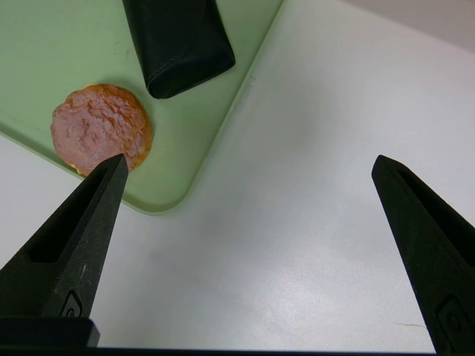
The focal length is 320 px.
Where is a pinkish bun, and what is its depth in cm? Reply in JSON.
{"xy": [100, 126], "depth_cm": 22.1}
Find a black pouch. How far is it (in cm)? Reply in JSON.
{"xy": [177, 40], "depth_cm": 23.6}
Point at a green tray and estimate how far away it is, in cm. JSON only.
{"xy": [0, 60], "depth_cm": 29.6}
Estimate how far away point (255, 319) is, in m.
0.261
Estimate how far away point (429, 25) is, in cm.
24.8
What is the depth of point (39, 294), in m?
0.064
